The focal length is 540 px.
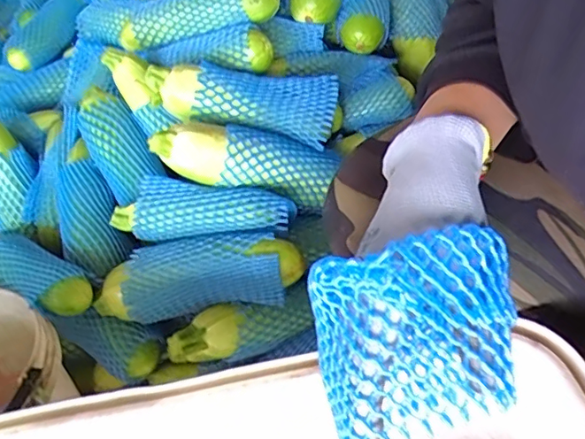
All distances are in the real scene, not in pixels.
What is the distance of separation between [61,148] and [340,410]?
0.551 metres

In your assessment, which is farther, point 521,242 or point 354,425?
point 521,242

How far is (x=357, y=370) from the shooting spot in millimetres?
282

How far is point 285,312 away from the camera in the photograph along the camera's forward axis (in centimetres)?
56.6

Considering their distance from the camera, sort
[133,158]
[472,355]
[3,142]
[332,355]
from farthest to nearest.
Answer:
[3,142] > [133,158] > [332,355] > [472,355]

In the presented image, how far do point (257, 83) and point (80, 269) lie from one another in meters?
0.286

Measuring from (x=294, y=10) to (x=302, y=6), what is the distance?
14 millimetres

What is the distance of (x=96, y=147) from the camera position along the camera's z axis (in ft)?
2.134

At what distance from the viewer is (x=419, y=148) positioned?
12.74 inches

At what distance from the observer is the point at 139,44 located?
2.394 feet

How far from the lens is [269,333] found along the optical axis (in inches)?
21.83

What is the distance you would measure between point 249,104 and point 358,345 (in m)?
0.395

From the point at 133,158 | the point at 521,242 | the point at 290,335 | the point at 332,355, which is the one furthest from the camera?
the point at 133,158

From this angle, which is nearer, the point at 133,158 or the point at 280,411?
the point at 280,411

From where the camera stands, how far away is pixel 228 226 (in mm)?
561

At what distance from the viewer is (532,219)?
383 millimetres

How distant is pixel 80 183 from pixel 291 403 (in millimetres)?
396

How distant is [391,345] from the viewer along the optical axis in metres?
0.280

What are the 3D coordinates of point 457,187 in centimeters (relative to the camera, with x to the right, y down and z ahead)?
(9.3, -1.8, 30.6)

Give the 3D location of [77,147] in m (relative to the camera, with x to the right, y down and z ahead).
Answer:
(-0.280, -0.094, 0.704)

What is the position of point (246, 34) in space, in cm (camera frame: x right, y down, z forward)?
(-5.5, -22.2, 64.8)

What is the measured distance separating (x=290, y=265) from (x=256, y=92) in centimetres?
21.7

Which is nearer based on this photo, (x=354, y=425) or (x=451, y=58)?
(x=354, y=425)
